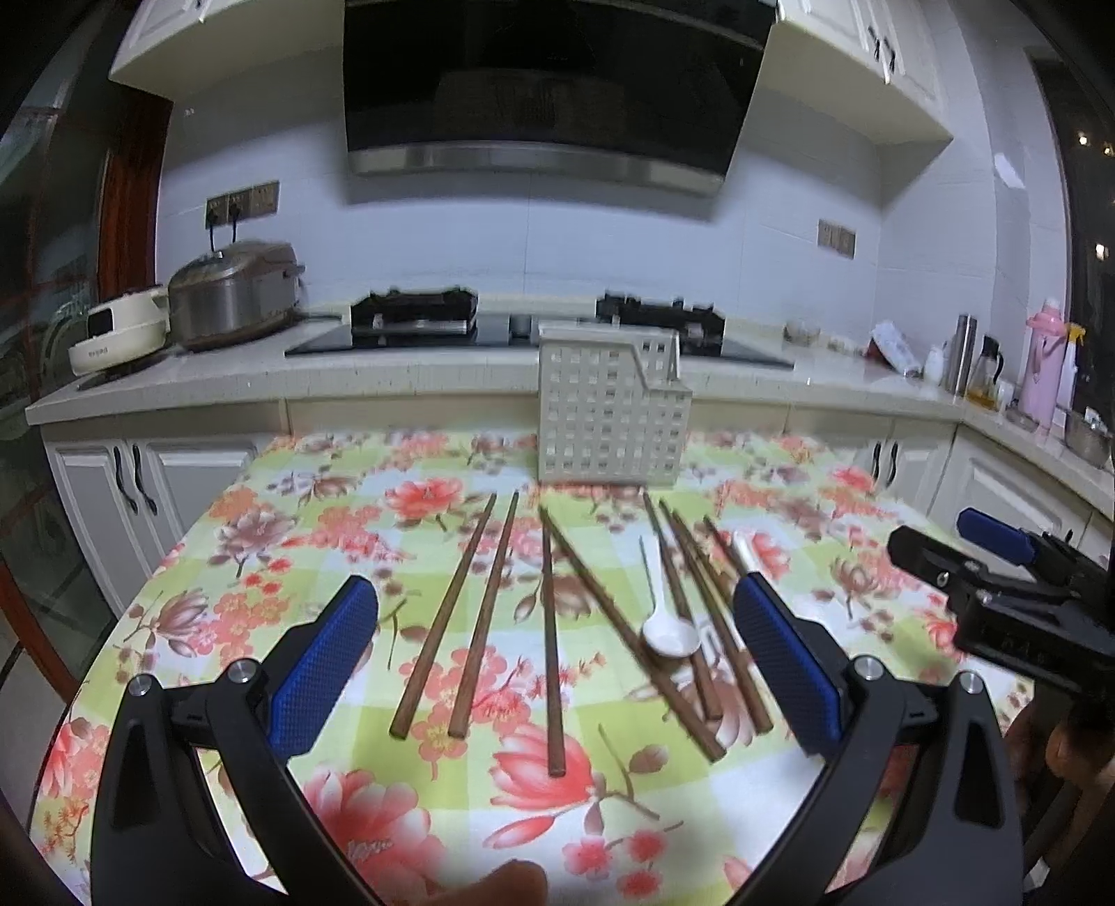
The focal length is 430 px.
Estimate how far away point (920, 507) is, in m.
0.779
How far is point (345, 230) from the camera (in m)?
0.884
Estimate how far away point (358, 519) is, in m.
0.343
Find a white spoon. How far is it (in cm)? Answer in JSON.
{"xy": [667, 633], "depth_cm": 24.1}
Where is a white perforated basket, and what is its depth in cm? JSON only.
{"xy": [613, 394], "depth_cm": 38.8}
